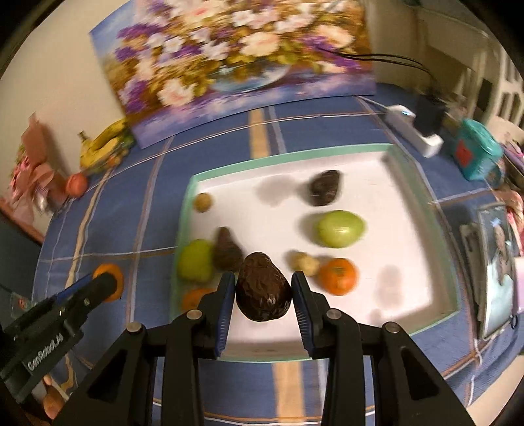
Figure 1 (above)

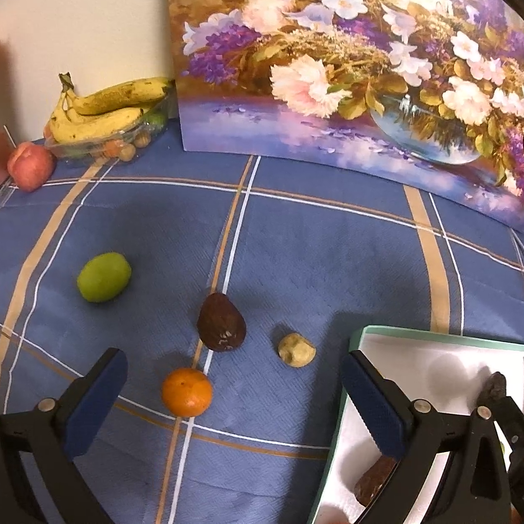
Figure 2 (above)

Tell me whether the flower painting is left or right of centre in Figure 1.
Left.

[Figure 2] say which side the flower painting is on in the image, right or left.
Right.

